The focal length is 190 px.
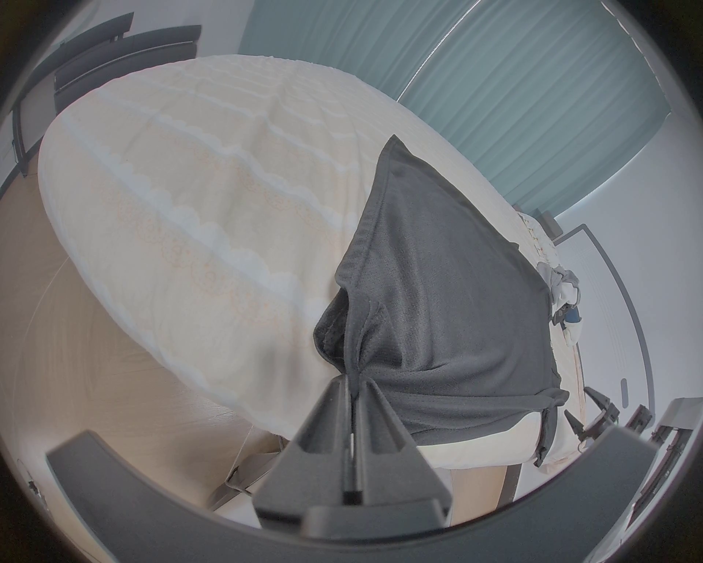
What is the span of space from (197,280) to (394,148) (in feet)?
1.126

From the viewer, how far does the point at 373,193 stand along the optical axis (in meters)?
0.196

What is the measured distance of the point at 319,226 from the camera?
14.3 centimetres

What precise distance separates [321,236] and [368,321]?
7.1 cm

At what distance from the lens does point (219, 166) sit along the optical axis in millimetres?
120

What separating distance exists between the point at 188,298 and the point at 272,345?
0.175 ft

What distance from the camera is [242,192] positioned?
121 mm

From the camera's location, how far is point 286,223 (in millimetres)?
129

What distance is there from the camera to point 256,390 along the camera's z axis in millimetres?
88

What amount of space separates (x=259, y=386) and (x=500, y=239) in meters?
0.492

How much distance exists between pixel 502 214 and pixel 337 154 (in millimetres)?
784

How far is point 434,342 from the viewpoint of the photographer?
0.499 ft

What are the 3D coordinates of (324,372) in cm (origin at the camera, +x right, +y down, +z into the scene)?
(-1.5, 5.4, 10.6)

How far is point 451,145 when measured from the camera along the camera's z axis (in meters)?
0.815

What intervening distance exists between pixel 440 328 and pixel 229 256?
0.581ft

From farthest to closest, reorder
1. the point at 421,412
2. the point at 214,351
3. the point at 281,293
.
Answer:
the point at 421,412 > the point at 281,293 > the point at 214,351

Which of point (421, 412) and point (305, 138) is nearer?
point (421, 412)

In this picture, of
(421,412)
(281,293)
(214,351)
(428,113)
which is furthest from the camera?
(428,113)

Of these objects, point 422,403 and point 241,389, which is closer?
point 241,389

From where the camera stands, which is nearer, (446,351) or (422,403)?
(422,403)

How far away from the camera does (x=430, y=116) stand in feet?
3.546

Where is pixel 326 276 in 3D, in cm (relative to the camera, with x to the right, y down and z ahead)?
(-1.6, -0.4, 12.9)

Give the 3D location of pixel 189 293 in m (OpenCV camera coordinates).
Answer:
(-0.087, 0.006, 0.085)
